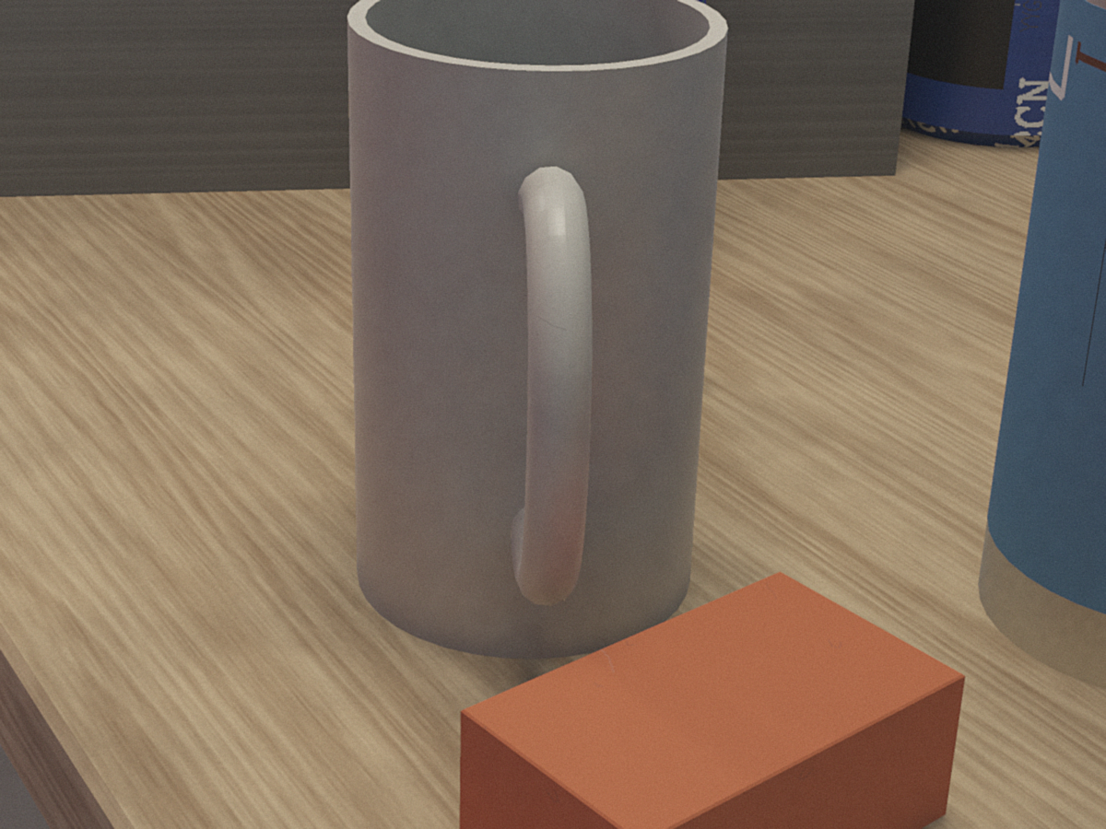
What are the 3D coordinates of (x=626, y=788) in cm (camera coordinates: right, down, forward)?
(1.0, 5.3, 27.6)

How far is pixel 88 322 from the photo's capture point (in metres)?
0.488

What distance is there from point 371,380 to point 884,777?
114mm

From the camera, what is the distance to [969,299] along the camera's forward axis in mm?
518

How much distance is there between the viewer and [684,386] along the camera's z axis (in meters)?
0.349

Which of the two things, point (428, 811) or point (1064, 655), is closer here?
point (428, 811)

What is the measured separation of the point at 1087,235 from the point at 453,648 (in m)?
0.133

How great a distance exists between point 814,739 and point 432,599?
9.1cm

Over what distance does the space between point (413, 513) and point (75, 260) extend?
0.696 ft

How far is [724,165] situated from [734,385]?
0.151m

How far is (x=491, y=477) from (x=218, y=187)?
265mm

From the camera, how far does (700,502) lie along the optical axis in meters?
0.412

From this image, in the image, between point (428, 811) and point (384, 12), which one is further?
point (384, 12)

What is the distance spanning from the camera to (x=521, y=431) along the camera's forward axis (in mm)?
335

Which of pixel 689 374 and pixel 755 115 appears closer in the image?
pixel 689 374

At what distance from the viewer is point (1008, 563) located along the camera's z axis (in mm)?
362

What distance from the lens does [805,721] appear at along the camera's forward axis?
292mm

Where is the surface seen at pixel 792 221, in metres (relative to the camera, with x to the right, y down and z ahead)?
(0.070, -0.056, 0.569)

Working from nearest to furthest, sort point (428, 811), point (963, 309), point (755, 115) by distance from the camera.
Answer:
point (428, 811) → point (963, 309) → point (755, 115)

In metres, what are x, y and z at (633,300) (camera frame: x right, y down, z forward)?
(0.014, -0.019, 0.330)

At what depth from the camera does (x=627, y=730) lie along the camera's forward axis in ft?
0.947

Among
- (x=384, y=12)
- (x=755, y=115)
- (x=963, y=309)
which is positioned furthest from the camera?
(x=755, y=115)

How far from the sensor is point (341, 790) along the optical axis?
12.54 inches
